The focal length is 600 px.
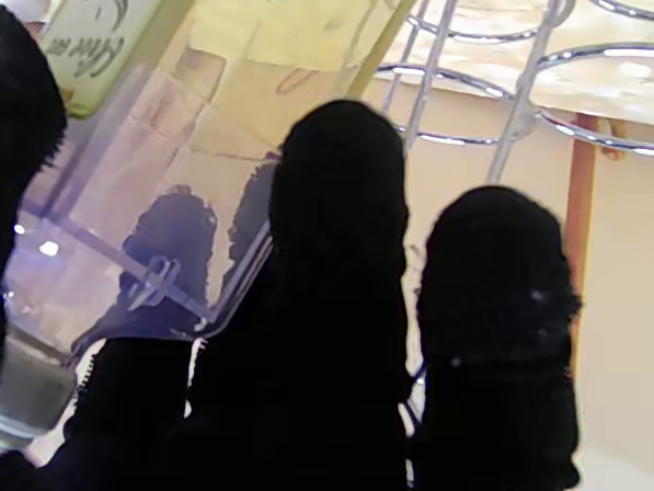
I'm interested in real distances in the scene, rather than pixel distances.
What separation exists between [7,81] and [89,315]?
0.049m

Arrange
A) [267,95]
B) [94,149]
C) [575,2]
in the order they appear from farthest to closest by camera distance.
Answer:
[575,2]
[267,95]
[94,149]

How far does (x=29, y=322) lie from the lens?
99mm

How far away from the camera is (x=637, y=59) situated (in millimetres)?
291

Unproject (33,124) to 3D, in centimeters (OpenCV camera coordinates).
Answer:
(-3.9, -1.6, 7.4)

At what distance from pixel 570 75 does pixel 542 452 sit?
9.73 inches

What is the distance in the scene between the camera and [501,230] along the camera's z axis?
0.115m

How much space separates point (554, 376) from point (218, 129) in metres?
0.076

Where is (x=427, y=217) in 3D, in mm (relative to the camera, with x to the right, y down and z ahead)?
(56, -17, 384)

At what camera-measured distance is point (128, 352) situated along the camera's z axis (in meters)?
0.126

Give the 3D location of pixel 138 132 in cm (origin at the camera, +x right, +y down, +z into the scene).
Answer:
(-3.4, -2.0, 10.3)

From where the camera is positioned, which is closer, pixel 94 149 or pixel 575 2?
pixel 94 149

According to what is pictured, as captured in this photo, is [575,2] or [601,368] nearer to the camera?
[575,2]

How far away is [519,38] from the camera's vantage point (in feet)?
0.939

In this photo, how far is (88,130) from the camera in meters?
0.096

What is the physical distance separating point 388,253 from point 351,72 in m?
0.046

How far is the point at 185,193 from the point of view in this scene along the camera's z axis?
0.369 ft

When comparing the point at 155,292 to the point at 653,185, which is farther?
the point at 653,185

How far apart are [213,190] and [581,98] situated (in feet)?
0.898

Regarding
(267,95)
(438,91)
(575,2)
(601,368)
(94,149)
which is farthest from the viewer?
(438,91)

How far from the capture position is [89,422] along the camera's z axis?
0.117m

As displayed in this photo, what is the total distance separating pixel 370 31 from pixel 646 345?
0.274 meters

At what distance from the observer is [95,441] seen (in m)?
0.115
